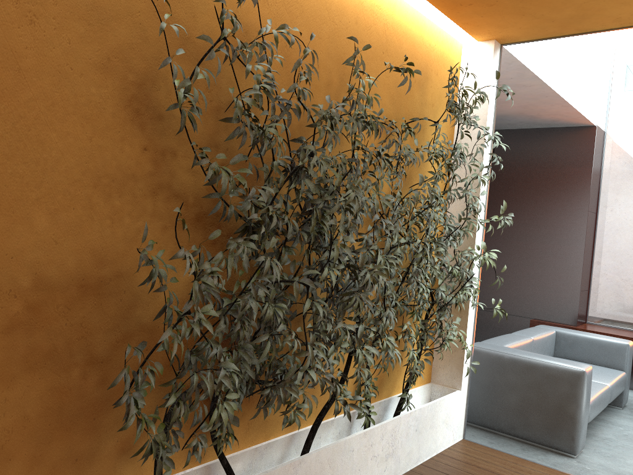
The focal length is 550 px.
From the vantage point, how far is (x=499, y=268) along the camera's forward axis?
715 cm

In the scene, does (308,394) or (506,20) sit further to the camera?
(506,20)

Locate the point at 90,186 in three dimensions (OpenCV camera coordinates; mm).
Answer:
(-812, -183, 1970)

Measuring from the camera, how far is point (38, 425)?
74.6 inches

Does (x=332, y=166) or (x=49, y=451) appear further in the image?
(x=332, y=166)

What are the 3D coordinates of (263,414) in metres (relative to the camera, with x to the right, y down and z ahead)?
(-0.27, 0.90, 2.78)

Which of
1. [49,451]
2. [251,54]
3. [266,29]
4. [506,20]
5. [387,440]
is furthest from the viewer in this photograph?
[506,20]

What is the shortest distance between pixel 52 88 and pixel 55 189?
337 millimetres

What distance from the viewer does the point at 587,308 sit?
6.89m

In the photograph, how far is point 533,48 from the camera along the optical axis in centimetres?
465

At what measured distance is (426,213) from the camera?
10.1 ft

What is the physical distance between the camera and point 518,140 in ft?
23.2

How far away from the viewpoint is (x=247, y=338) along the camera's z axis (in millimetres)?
2314

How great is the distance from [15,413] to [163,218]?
0.86m

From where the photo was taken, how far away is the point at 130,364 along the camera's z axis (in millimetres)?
2157

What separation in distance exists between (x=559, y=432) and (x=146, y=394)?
3.39 m

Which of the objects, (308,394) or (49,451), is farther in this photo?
(308,394)

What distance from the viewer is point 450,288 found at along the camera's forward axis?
3.76 metres

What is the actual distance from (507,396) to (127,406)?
3440 mm

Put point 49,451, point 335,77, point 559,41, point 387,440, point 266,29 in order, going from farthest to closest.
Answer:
point 559,41
point 387,440
point 335,77
point 266,29
point 49,451

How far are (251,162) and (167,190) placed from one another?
483 millimetres

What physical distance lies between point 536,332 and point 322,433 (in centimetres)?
312

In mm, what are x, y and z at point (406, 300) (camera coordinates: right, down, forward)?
(628, 438, 3826)
